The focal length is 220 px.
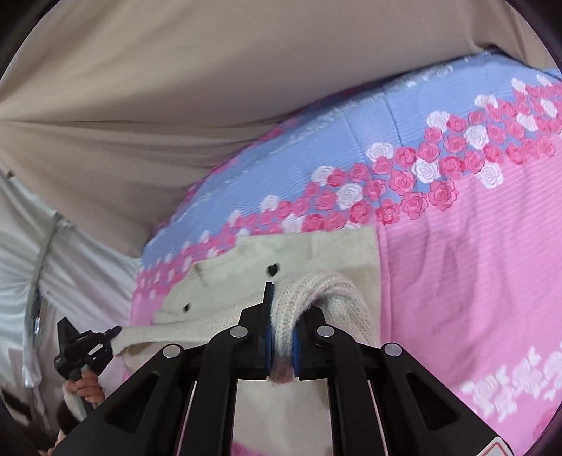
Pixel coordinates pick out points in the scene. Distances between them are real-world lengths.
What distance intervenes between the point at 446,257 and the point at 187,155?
0.58 meters

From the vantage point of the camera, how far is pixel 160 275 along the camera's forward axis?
536mm

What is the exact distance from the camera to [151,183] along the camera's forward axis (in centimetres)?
56.4

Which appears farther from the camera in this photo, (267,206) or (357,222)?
(267,206)

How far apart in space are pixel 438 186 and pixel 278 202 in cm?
23.1

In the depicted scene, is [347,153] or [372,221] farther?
[347,153]

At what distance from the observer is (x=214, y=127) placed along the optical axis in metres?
0.43

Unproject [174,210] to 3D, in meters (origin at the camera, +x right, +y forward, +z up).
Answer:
(-0.384, 0.695, 0.088)

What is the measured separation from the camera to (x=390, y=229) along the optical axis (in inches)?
7.94

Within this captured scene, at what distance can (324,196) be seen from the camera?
10.96 inches

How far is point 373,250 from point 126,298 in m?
0.90

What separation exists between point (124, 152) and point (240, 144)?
328mm

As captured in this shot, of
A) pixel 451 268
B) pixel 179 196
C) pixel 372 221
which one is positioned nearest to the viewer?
pixel 451 268

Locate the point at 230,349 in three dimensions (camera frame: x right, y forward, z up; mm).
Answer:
(-19, 68, -41)

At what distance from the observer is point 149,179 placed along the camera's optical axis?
55.1cm

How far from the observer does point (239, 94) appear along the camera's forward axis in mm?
337

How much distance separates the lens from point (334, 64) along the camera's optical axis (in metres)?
0.26

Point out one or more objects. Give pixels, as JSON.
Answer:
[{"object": "cream sweater", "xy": [309, 253]}, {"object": "pink bedspread", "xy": [474, 263]}]
